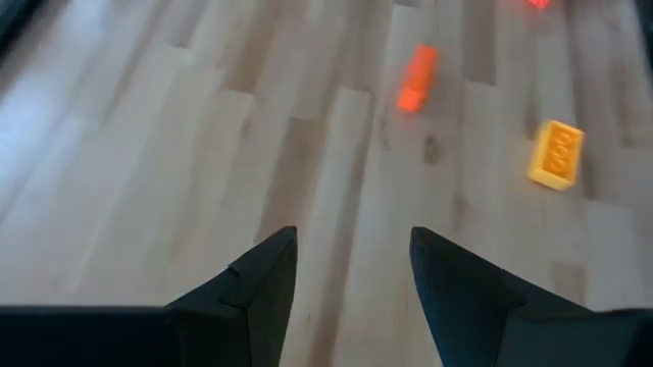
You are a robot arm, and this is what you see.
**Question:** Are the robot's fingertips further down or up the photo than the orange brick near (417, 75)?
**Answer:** In the photo, the robot's fingertips appear further down.

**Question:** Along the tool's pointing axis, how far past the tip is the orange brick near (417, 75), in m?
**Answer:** That'd be 0.259 meters.

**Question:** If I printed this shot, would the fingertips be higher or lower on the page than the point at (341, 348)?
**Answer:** The fingertips are higher in the shot.

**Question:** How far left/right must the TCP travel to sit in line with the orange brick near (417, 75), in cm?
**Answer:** Roughly 8.0 centimeters to the right.

